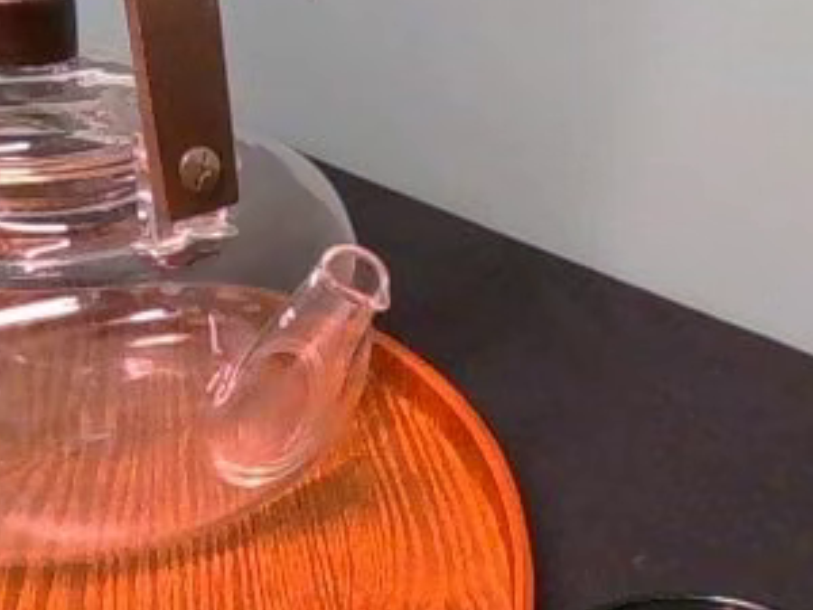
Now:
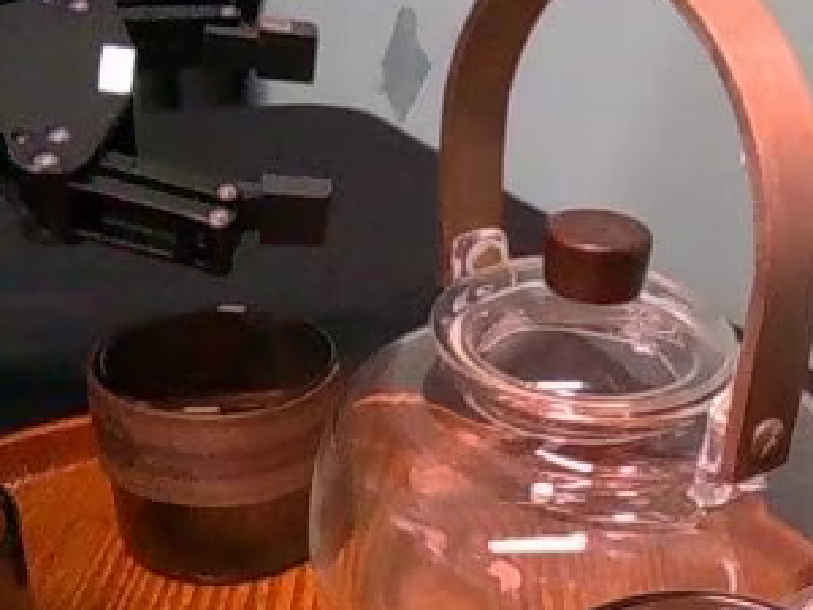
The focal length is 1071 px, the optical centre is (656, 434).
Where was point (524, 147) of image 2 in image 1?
[90, 9]
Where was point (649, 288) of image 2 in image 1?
[91, 51]
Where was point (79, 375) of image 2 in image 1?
out of view
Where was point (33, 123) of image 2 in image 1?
out of view
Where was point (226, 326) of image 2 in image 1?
out of view
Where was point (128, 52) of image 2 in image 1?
out of view
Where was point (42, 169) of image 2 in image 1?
out of view
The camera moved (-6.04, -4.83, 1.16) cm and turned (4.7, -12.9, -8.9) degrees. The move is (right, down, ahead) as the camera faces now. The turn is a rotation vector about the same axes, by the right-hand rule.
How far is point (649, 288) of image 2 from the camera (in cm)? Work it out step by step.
In image 1: (91, 51)
Lens distortion: small
Corrected for the turn = (91, 51) rotated by (-4.7, 12.9, 8.9) degrees = (431, 117)
Shift in x = 431 - 649 = -218 px
Pixels from centre = 431 - 656 = -225 px
Depth = (focal length * move right - pixels from centre * move ahead) / shift = (1071 * (-6.04) - (-225) * 1.16) / (-218) = (-6468.84 - (-261)) / (-218) = -6207.84 / (-218) = 28.5 cm
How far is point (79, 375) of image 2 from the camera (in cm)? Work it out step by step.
In image 1: out of view, so can't triangulate
Depth by eye: about 43.3 cm
